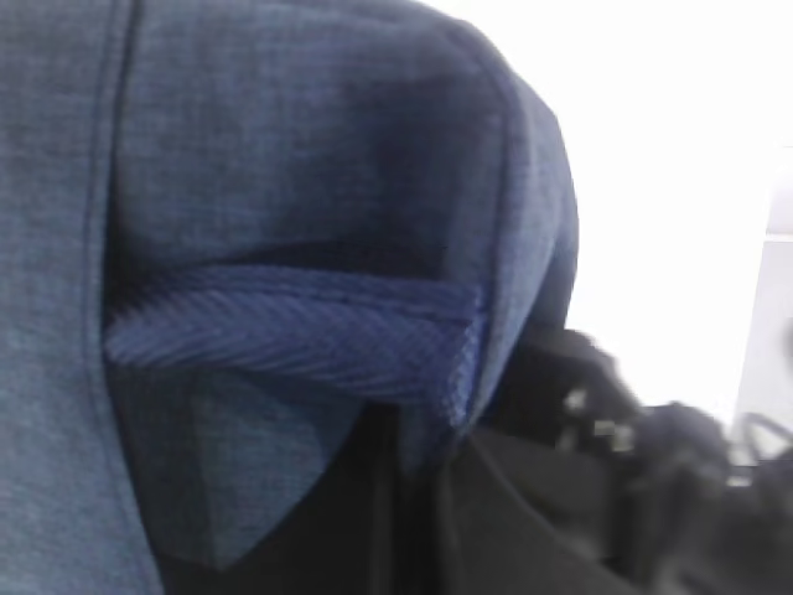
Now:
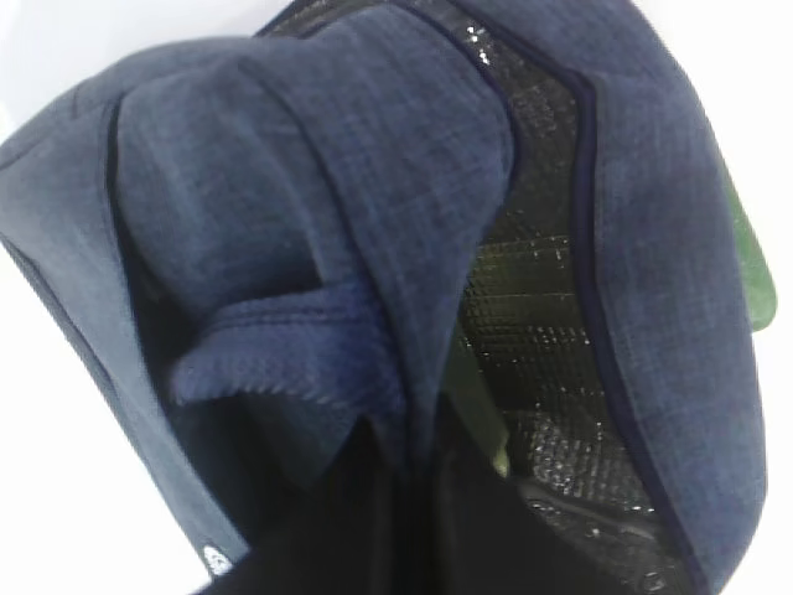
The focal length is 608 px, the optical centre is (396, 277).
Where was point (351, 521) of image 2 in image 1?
on the gripper
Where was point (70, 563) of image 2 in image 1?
out of view
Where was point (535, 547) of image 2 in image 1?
on the gripper
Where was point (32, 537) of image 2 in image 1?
out of view
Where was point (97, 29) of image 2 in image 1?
out of view
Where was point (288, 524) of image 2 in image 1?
on the gripper
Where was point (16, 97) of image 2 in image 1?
out of view
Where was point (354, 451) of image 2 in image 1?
on the gripper
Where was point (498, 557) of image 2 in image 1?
on the gripper
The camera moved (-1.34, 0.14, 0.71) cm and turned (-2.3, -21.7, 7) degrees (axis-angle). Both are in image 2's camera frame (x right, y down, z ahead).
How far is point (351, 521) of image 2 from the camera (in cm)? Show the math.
In image 1: it moves with the camera, so can't triangulate
Estimated depth ≈ 7.6 cm
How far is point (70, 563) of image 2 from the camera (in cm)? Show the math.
In image 1: out of view, so can't triangulate
Estimated depth ≈ 29.1 cm
